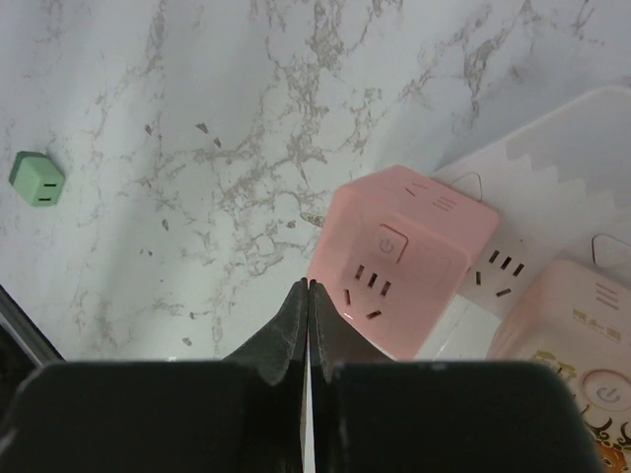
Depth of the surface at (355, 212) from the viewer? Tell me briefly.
Relative to the camera, the surface at (355, 212) sits at a depth of 15.4 cm.
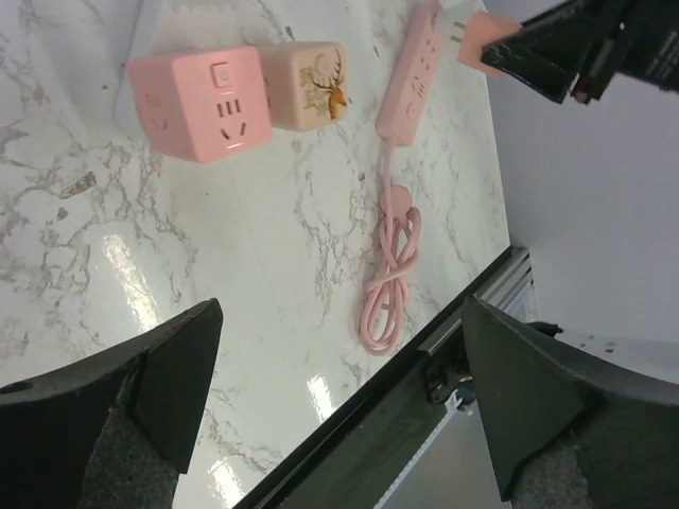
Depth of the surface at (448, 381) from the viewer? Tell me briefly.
Relative to the camera, the surface at (448, 381) sits at a depth of 60.6 cm.
